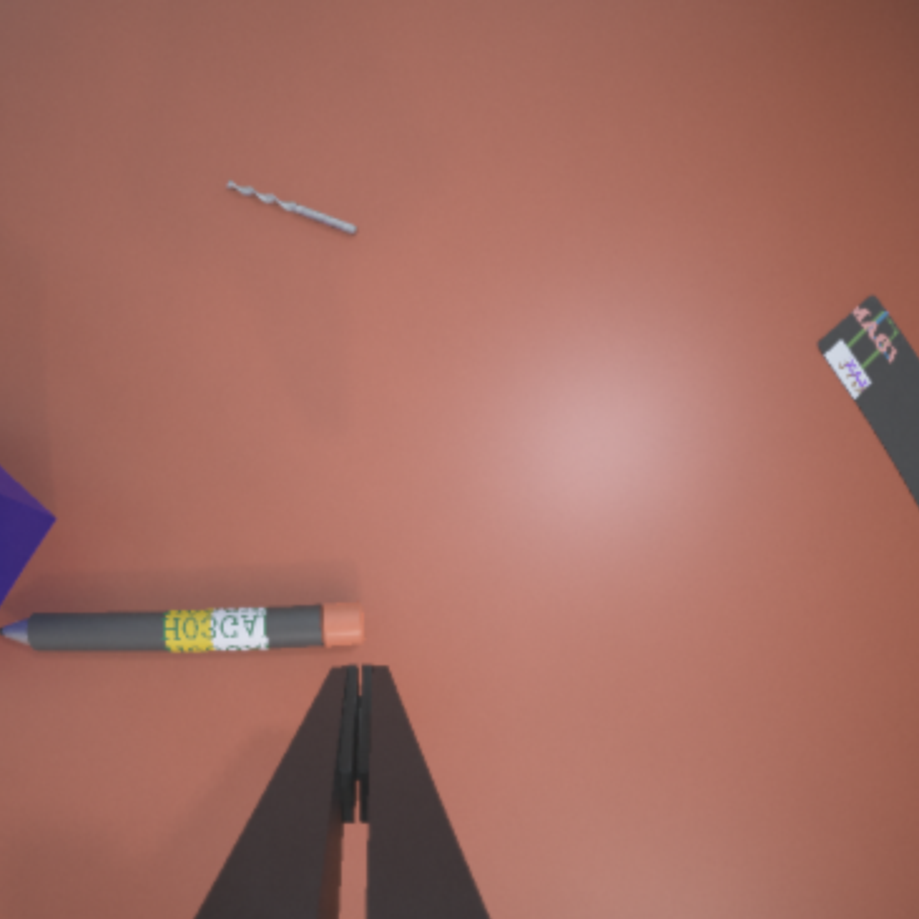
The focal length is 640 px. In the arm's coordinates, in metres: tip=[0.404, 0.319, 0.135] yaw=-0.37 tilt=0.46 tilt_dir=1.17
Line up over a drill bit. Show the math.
Drill bit: pixel (297, 209)
Spot straight below the gripper: (366, 673)
Error right in the picture: about -0.022 m
Error up in the picture: about 0.153 m
Picture right, in the arm's axes = (cos(yaw), sin(yaw)) = (cos(-0.37), sin(-0.37)) = (0.932, -0.362)
Picture up, in the arm's axes = (-sin(yaw), cos(yaw)) = (0.362, 0.932)
Move = error right * picture right + error up * picture up = -0.022 * (0.932, -0.362) + 0.153 * (0.362, 0.932) = (0.035, 0.151) m
Goal = tip + move = (0.404, 0.319) + (0.035, 0.151) = (0.439, 0.470) m
Length of the move = sqrt(0.035^2 + 0.151^2) = 0.155 m
Already lined up (within 0.02 m)? 0.155 >= 0.02, so no
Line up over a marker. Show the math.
Marker: pixel (192, 628)
Spot straight below the gripper: (366, 673)
Error right in the picture: about -0.046 m
Error up in the picture: about 0.012 m
Picture right, in the arm's axes = (cos(yaw), sin(yaw)) = (cos(-0.37), sin(-0.37)) = (0.932, -0.362)
Picture up, in the arm's axes = (-sin(yaw), cos(yaw)) = (0.362, 0.932)
Move = error right * picture right + error up * picture up = -0.046 * (0.932, -0.362) + 0.012 * (0.362, 0.932) = (-0.039, 0.028) m
Goal = tip + move = (0.404, 0.319) + (-0.039, 0.028) = (0.365, 0.347) m
Length of the move = sqrt((-0.039)^2 + 0.028^2) = 0.048 m
Already lined up (within 0.02 m)? 0.048 >= 0.02, so no
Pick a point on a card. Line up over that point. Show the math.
Card: pixel (900, 403)
Spot straight below the gripper: (366, 673)
Error right in the picture: about 0.215 m
Error up in the picture: about 0.084 m
Picture right, in the arm's axes = (cos(yaw), sin(yaw)) = (cos(-0.37), sin(-0.37)) = (0.932, -0.362)
Picture up, in the arm's axes = (-sin(yaw), cos(yaw)) = (0.362, 0.932)
Move = error right * picture right + error up * picture up = 0.215 * (0.932, -0.362) + 0.084 * (0.362, 0.932) = (0.231, 0.000) m
Goal = tip + move = (0.404, 0.319) + (0.231, 0.000) = (0.635, 0.319) m
Length of the move = sqrt(0.231^2 + 0.000^2) = 0.231 m
Already lined up (within 0.02 m)? 0.231 >= 0.02, so no
